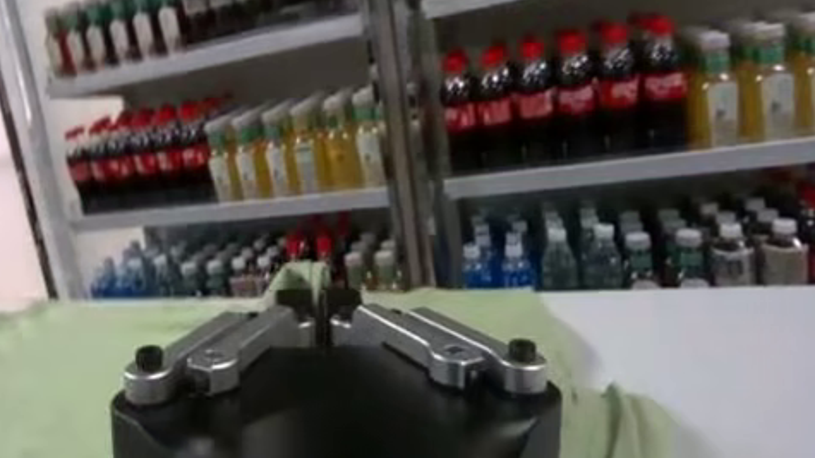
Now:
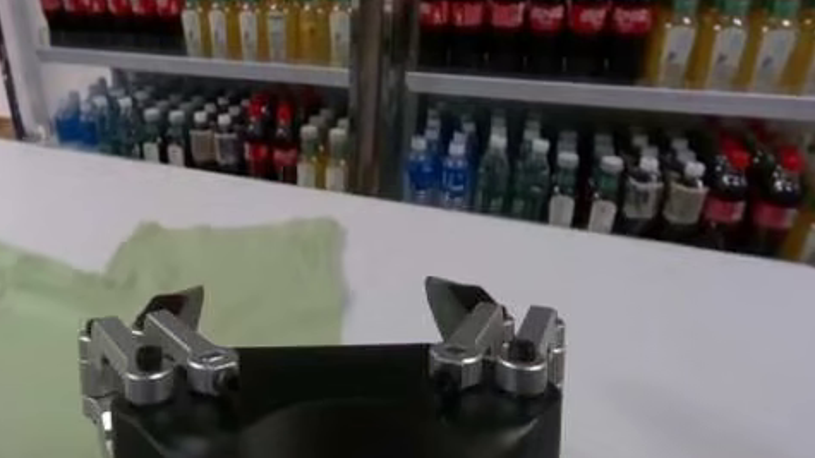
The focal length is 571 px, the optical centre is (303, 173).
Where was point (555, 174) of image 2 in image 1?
[627, 258]
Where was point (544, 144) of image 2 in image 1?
[607, 229]
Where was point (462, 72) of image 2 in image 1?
[502, 170]
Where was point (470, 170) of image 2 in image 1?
[534, 270]
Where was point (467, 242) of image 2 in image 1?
[591, 325]
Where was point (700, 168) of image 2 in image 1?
[791, 225]
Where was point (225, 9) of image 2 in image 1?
[251, 150]
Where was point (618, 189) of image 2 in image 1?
[704, 264]
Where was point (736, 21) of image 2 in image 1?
[777, 67]
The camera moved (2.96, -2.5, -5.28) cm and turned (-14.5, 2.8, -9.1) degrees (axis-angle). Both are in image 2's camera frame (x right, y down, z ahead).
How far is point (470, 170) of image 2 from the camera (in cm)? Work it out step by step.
Match in image 1: (534, 270)
Lens distortion: small
With the camera's turn undone = (534, 270) rotated by (14.5, -2.8, 9.1) degrees = (492, 157)
Disparity in x = 492 - 470 = 22 px
Pixels from centre = 492 - 303 = 189 px
Depth = (focal length × move right - pixels from centre × move ahead) / disparity = (571 × 2.96 - 189 × (-5.28)) / 22 = (1690.16 - (-997.92)) / 22 = 2688.08 / 22 = 122.2 cm
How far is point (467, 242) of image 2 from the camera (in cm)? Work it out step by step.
Match in image 1: (591, 325)
Lens distortion: small
With the camera's turn undone = (591, 325) rotated by (14.5, -2.8, 9.1) degrees = (531, 214)
Disparity in x = 531 - 467 = 64 px
Pixels from centre = 531 - 303 = 228 px
Depth = (focal length × move right - pixels from centre × move ahead) / disparity = (571 × 2.96 - 228 × (-5.28)) / 64 = (1690.16 - (-1203.84)) / 64 = 2894 / 64 = 45.2 cm
